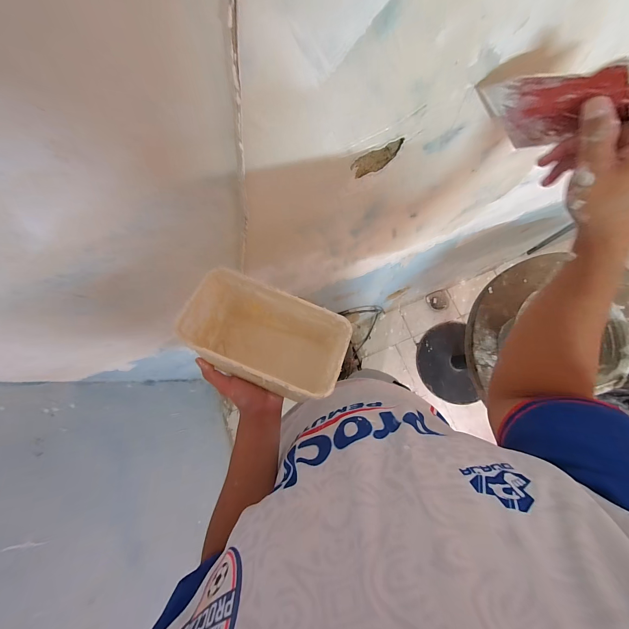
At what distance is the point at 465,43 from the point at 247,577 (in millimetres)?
462

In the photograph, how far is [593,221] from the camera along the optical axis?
0.279m

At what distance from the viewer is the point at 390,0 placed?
0.614 feet

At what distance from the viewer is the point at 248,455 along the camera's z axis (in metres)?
0.405

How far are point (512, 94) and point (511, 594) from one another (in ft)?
1.312

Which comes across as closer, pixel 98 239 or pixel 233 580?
pixel 233 580

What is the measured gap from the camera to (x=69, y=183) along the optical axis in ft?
0.736

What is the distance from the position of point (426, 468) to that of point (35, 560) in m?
0.717

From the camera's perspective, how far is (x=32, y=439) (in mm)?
532

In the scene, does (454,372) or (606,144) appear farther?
(454,372)

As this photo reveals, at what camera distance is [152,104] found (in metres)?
0.195

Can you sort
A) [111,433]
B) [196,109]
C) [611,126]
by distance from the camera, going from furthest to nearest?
[111,433] > [611,126] > [196,109]

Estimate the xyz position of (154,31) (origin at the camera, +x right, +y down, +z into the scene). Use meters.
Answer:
(-0.094, -0.166, 0.163)

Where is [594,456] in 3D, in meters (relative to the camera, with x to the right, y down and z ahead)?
(0.255, 0.130, 0.254)

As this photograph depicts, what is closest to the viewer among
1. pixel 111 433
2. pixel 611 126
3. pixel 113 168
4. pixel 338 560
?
pixel 338 560

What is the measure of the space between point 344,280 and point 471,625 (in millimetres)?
669

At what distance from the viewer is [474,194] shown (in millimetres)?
554

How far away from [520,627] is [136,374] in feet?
3.292

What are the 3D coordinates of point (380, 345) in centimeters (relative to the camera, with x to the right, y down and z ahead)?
(37.1, 17.1, 155.4)

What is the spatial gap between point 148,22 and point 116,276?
0.284m

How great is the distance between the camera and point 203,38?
6.72 inches

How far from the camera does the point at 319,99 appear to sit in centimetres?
23.9

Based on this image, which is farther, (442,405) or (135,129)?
(442,405)
